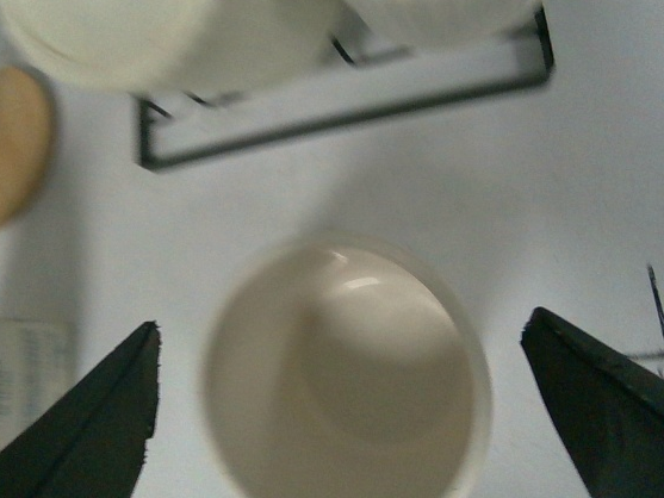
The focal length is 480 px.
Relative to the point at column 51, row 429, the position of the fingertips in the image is higher.
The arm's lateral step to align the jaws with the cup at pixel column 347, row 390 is 0.021 meters to the right.
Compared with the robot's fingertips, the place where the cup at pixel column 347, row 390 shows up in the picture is lower.
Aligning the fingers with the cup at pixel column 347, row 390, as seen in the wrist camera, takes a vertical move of 0.104 meters down.
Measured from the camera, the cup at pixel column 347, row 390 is 0.212 meters away.
